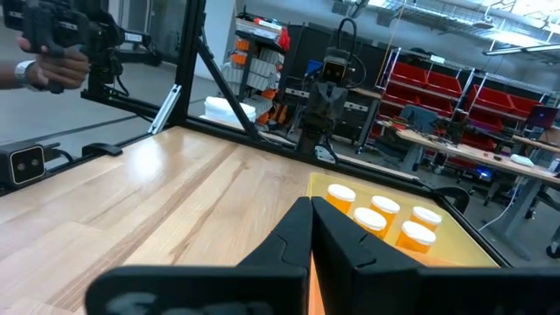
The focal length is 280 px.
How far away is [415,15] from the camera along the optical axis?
4379 millimetres

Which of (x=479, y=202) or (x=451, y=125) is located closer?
(x=451, y=125)

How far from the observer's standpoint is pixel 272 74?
2771 mm

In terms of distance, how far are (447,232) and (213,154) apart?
1.598 feet

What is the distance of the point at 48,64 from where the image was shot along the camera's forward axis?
495 millimetres

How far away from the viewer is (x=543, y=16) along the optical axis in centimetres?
386.2

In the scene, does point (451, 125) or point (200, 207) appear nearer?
point (200, 207)

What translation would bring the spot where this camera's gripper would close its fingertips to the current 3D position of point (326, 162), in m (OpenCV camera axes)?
(0.110, -0.010, 0.644)

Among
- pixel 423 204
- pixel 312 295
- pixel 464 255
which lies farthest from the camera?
pixel 423 204

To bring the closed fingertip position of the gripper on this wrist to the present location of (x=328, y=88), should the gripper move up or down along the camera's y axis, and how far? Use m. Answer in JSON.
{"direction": "up", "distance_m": 0.160}

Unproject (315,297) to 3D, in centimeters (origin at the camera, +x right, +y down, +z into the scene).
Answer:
(3.8, 15.6, 31.9)

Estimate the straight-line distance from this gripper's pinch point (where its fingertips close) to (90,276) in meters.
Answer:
0.271

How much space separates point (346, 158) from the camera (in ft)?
2.781

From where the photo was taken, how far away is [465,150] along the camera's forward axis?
2.444 metres

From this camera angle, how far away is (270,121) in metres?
3.681

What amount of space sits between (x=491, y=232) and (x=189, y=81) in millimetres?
3342

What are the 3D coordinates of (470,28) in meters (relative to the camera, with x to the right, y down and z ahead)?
(2.829, -1.960, 4.198)

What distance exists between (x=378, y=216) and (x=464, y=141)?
3925 millimetres

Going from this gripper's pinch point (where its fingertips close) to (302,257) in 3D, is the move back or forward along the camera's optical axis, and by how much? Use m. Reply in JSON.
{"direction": "back", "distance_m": 0.047}

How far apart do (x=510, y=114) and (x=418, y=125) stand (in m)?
1.416

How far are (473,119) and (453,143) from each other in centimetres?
146.1

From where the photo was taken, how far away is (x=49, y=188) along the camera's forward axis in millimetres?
378

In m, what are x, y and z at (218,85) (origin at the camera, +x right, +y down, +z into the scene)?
(-0.163, -0.190, 0.729)

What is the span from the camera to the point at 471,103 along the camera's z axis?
3.726m

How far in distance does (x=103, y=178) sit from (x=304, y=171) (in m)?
0.426

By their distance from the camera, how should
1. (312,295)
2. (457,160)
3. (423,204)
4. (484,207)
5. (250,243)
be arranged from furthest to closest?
(457,160), (484,207), (423,204), (250,243), (312,295)

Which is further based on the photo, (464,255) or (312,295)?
(464,255)
